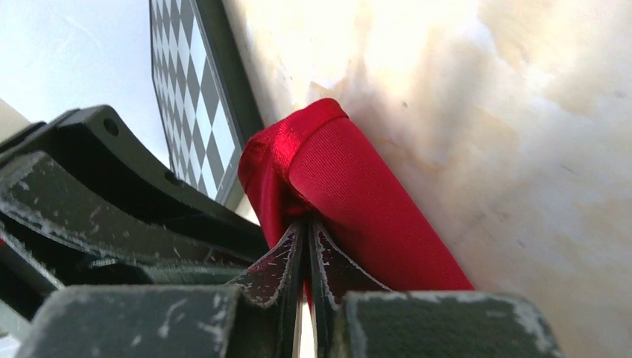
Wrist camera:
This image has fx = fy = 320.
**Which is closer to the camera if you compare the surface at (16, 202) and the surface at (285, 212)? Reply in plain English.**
The surface at (16, 202), it seems.

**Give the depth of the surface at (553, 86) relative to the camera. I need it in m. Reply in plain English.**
It's roughly 0.065 metres from the lens.

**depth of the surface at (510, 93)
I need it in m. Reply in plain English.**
0.073 metres, roughly.

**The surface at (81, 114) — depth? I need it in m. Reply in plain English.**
Around 0.126 metres.

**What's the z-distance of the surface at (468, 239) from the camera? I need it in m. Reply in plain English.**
The camera is 0.089 metres from the surface at (468, 239).

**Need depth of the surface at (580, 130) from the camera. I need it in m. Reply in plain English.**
Somewhere near 0.063 metres.

